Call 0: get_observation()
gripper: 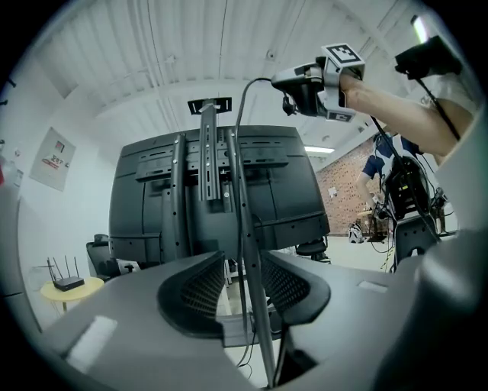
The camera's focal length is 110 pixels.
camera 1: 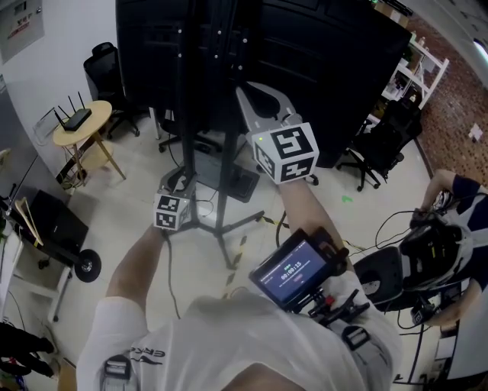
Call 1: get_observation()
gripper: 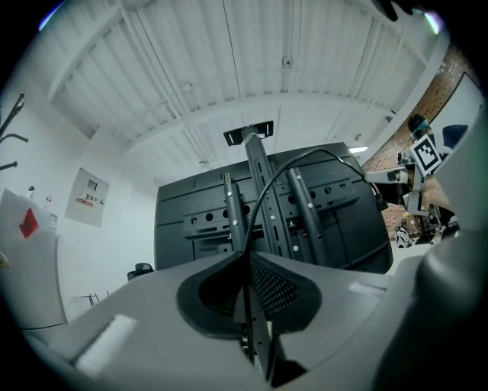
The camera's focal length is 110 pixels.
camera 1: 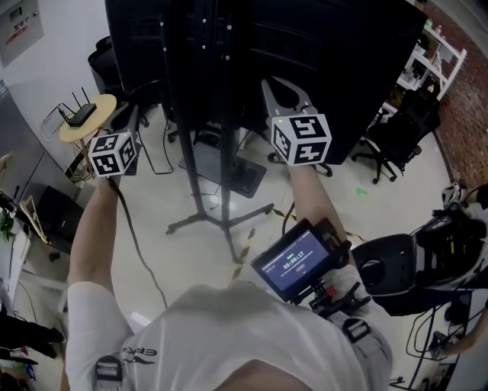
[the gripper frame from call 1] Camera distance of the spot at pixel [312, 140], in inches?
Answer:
About 83.6 inches.
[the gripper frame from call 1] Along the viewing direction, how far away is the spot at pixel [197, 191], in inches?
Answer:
I'd estimate 21.4 inches.
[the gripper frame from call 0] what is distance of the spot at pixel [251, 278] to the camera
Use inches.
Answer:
Close to 11.3 inches.
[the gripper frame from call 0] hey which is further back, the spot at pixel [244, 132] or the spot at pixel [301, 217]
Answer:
The farther one is the spot at pixel [244, 132].
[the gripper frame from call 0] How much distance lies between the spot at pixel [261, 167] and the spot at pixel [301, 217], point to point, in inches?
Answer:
roughly 10.9 inches
